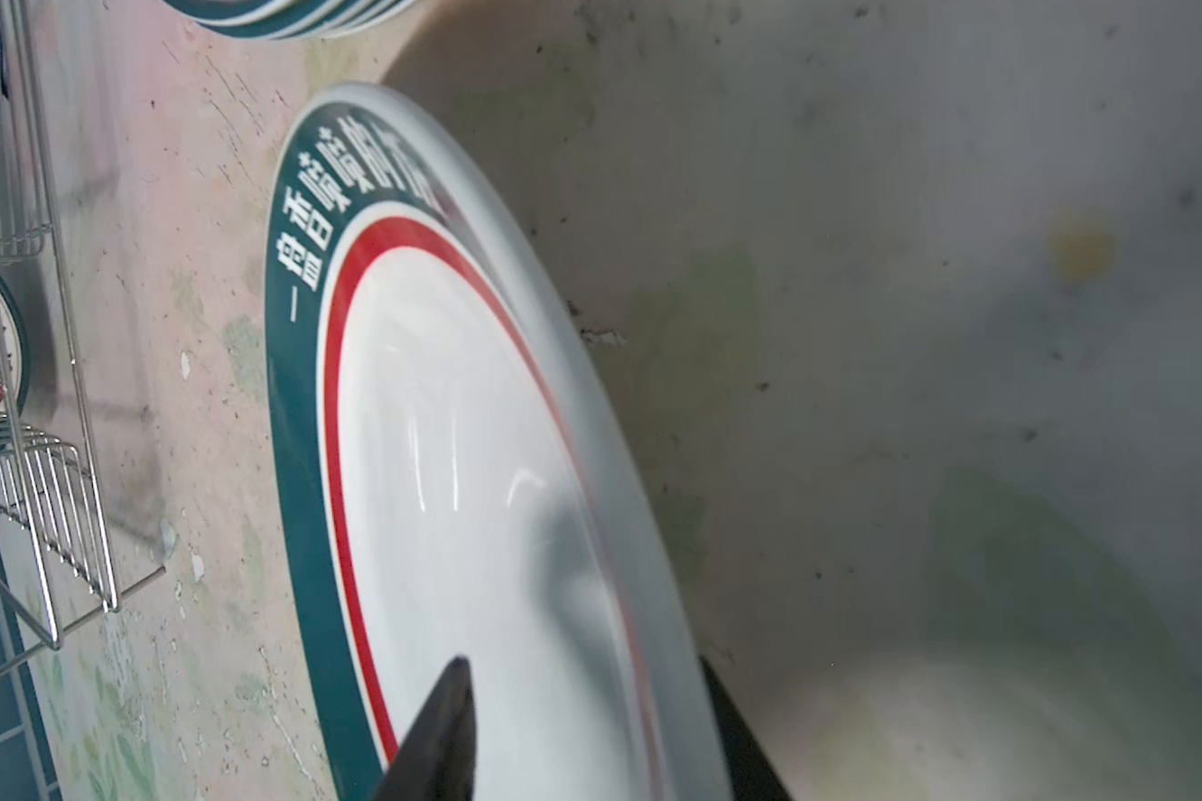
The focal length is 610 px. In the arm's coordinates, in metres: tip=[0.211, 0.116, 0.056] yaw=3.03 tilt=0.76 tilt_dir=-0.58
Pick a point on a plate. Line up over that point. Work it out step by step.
Plate: pixel (440, 530)
Where the gripper would land: (696, 573)
Offset right in the picture ~ -0.065 m
Offset up in the picture ~ -0.005 m, ignoring height (the point only appears above the landing spot because of the viewpoint)
Picture right, in the arm's axes = (cos(yaw), sin(yaw)) = (cos(3.03), sin(3.03)) = (-0.994, 0.111)
Picture up, in the arm's axes = (-sin(yaw), cos(yaw)) = (-0.111, -0.994)
Move = offset right * picture right + offset up * picture up = -0.065 * (-0.994, 0.111) + (-0.005) * (-0.111, -0.994) = (0.065, -0.002) m
New position = tip + move = (0.211, 0.116) + (0.065, -0.002) = (0.276, 0.114) m
Distance to move = sqrt(0.065**2 + (-0.002)**2) = 0.065 m
Lined up already (within 0.02 m)? 0.065 >= 0.02, so no
